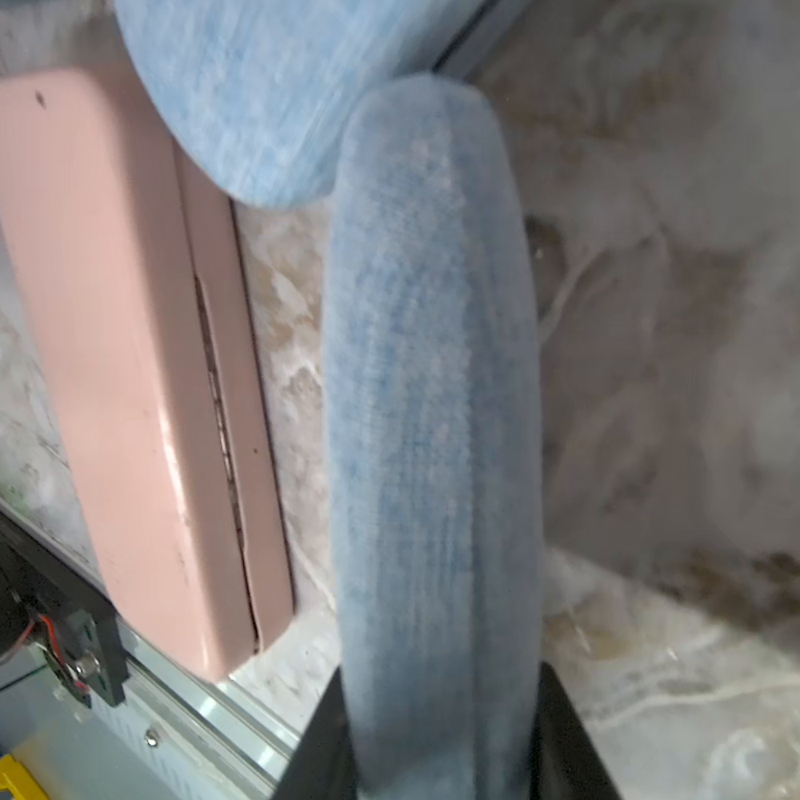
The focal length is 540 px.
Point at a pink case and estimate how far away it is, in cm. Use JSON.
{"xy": [118, 219], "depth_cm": 11.5}
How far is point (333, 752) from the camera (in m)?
0.073
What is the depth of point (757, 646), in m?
0.101
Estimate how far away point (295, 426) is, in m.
0.154
